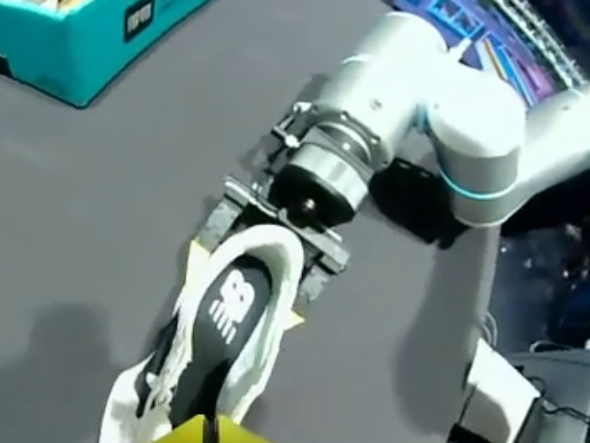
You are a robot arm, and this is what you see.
For the surface at [324, 338] versus the insole located at [218, 321], closer to the camera is the insole located at [218, 321].
The camera is separated from the surface at [393, 420] by thirty-seven centimetres.
The nearer to the camera, of the surface at [461, 319] and the surface at [512, 260], is the surface at [461, 319].
The surface at [17, 331] is at a depth of twenty-five centimetres.
Depth comparison of the surface at [357, 284] and the surface at [215, 269]: the farther is the surface at [357, 284].
